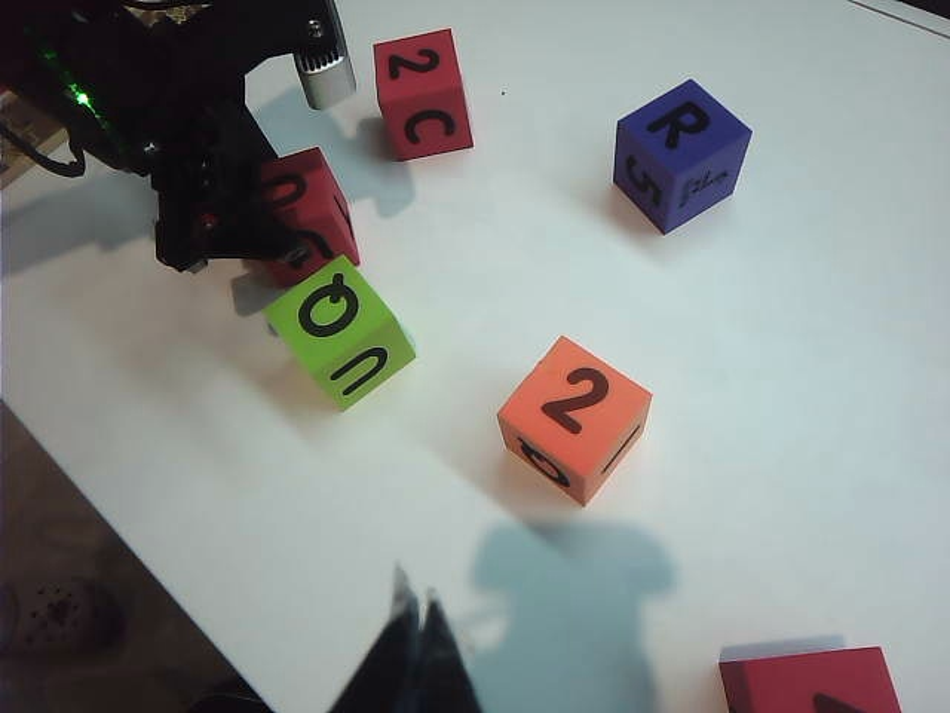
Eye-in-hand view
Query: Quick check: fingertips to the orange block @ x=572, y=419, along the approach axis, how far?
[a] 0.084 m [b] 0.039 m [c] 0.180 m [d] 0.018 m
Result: c
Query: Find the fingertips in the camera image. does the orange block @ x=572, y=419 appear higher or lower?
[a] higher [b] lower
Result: a
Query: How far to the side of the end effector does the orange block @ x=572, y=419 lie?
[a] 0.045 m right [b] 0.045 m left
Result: a
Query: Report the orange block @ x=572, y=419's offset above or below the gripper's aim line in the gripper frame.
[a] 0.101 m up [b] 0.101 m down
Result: b
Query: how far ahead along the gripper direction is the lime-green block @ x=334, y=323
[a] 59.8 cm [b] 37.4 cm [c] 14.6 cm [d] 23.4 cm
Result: d
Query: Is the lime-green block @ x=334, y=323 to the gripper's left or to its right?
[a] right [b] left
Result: b
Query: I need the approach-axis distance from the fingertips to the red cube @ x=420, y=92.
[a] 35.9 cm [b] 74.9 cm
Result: a
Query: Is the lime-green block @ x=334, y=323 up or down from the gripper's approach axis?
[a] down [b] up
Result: a
